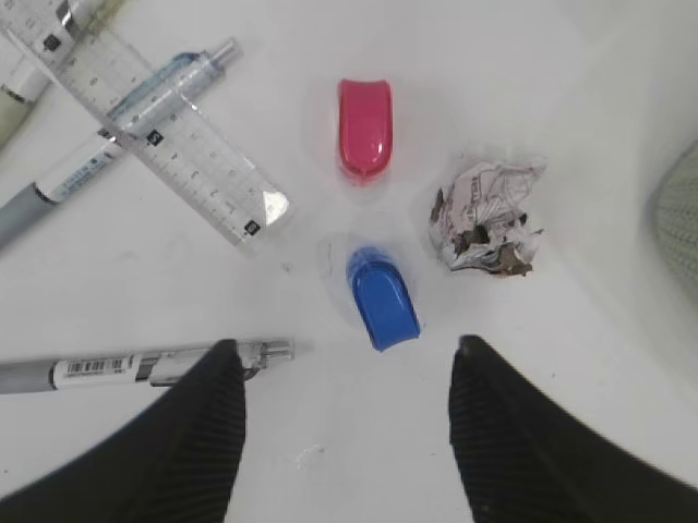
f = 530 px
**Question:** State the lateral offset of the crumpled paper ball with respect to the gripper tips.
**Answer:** 52 mm to the right

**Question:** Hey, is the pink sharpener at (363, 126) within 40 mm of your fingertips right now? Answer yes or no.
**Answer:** no

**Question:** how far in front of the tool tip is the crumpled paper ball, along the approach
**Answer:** 78 mm

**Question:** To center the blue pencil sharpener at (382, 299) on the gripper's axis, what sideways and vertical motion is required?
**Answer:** 14 mm to the right, 24 mm down

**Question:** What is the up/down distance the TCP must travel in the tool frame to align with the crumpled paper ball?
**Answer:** 2 mm up

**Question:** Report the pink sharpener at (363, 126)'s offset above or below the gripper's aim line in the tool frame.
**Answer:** 33 mm up

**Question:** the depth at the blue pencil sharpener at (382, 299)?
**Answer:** 190 mm

